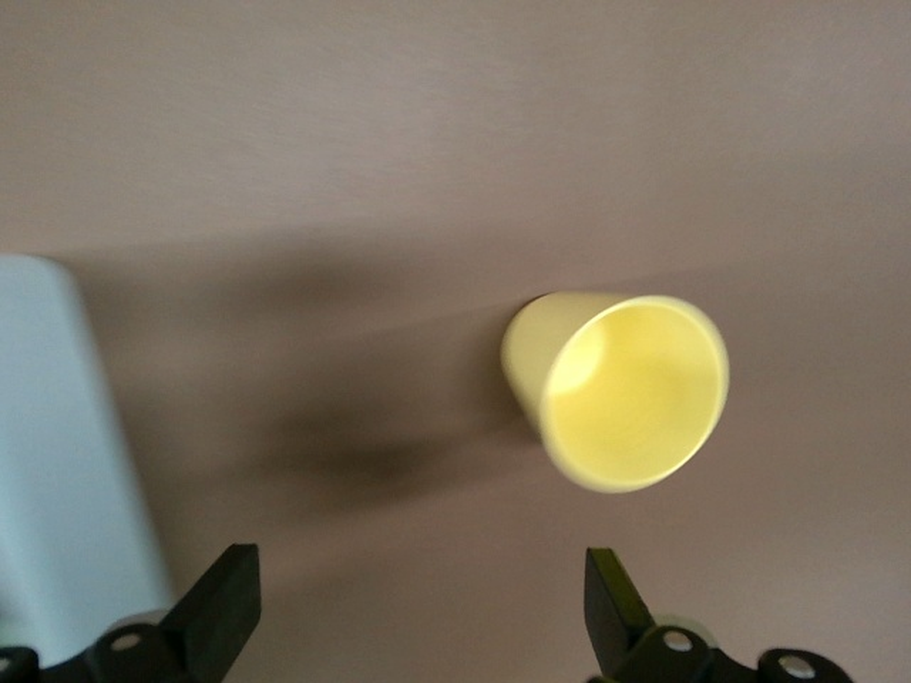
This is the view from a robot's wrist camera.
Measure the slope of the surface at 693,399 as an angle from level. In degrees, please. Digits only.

76

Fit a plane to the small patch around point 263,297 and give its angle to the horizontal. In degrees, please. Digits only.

0

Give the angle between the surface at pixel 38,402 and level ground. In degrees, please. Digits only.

1

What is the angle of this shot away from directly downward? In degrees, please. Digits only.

19

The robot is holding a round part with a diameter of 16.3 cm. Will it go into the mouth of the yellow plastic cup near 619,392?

no

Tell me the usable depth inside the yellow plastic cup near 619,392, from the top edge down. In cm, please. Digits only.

7.0

